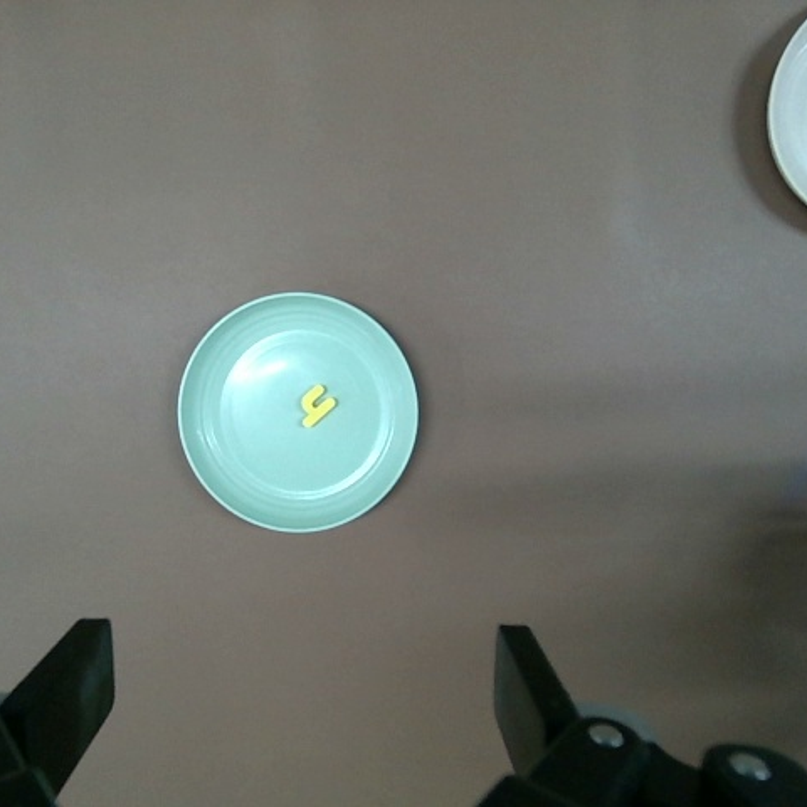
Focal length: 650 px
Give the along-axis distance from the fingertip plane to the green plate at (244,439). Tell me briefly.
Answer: Estimated 40 cm.
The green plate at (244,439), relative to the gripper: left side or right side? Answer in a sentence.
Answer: That's left.
